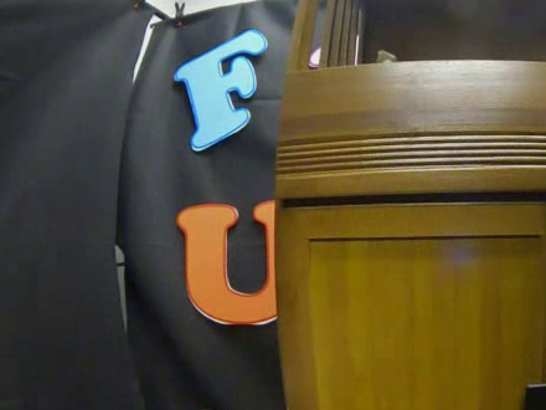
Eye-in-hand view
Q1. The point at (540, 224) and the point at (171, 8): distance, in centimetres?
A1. About 127.6 cm.

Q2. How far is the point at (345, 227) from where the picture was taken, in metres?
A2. Roughly 0.324 m.

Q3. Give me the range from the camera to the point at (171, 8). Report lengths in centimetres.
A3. That's 112.7 cm.

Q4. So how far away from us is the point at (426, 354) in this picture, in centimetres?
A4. About 29.5 cm from the camera.

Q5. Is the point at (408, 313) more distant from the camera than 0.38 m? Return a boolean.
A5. False

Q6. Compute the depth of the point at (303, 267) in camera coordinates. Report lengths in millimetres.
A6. 335 mm from the camera.

